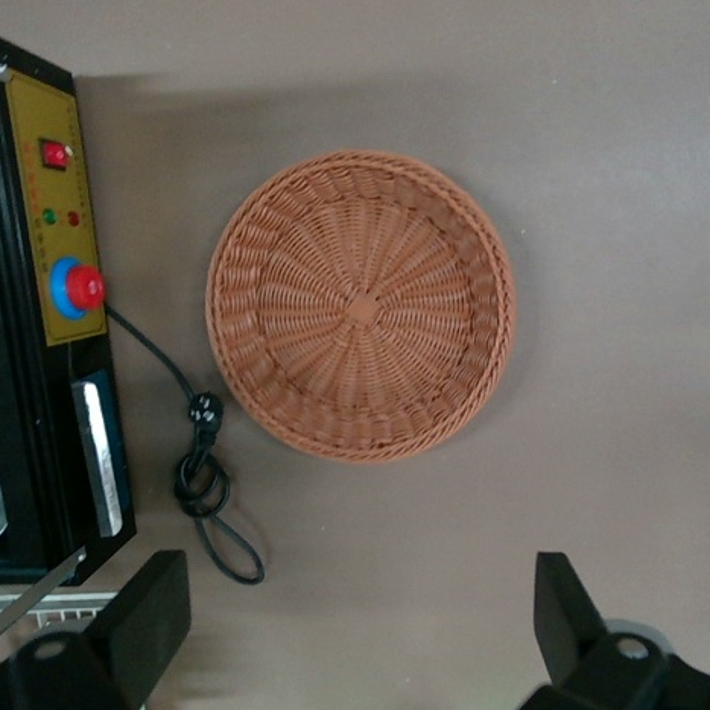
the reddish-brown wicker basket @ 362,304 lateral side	left
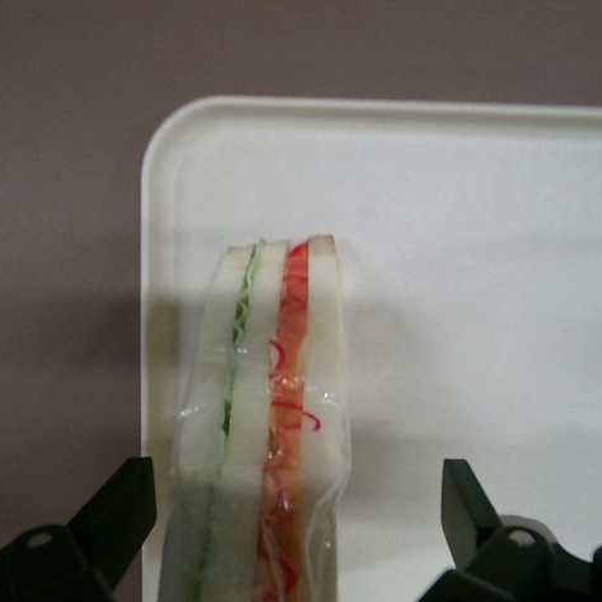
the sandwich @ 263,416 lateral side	left
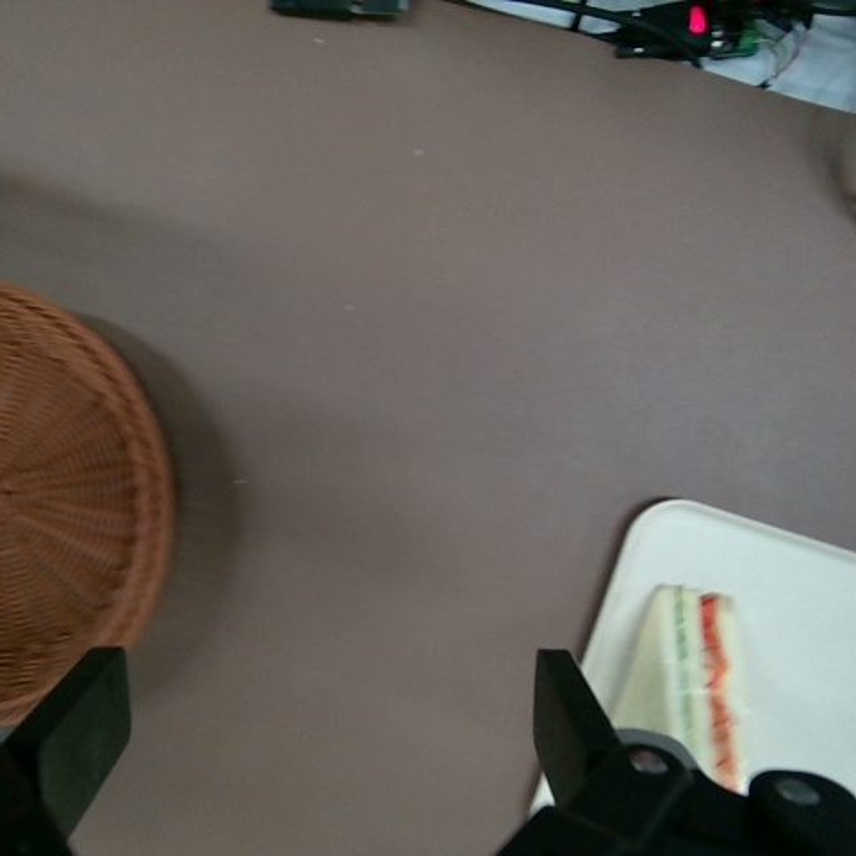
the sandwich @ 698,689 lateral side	right
